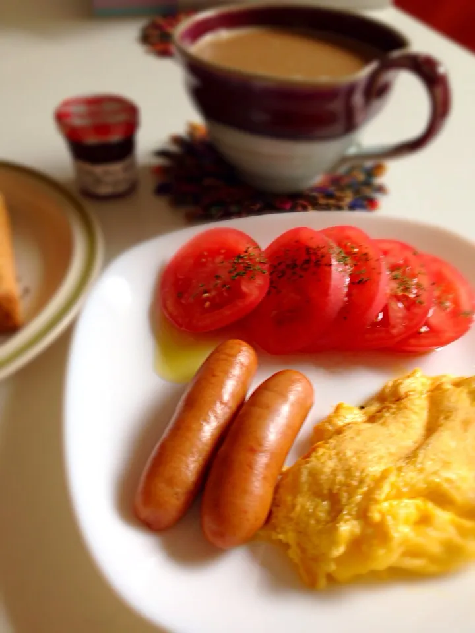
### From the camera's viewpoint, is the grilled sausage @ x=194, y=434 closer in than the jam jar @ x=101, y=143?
Yes.

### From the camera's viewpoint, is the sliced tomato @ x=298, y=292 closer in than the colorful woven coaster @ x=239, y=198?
Yes.

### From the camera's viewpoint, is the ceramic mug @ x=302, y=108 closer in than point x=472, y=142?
Yes.

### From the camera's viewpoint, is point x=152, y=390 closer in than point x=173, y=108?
Yes.

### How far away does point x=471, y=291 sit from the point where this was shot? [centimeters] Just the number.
36.8

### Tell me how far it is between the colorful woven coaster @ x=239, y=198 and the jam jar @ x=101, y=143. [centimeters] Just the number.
7.5

